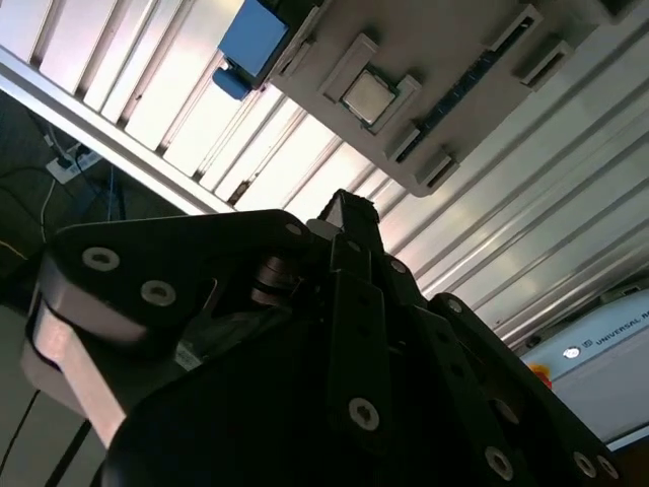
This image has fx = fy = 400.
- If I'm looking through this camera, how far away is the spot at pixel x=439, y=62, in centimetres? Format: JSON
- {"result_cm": 31.3}
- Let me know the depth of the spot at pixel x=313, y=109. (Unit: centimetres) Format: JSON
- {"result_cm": 33.6}
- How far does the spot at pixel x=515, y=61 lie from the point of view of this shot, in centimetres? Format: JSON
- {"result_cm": 30.8}
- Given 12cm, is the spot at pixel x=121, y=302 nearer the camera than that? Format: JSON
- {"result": true}
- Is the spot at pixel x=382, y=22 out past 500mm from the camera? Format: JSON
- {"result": false}
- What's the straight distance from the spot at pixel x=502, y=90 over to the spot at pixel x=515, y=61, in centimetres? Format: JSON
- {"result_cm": 2.3}
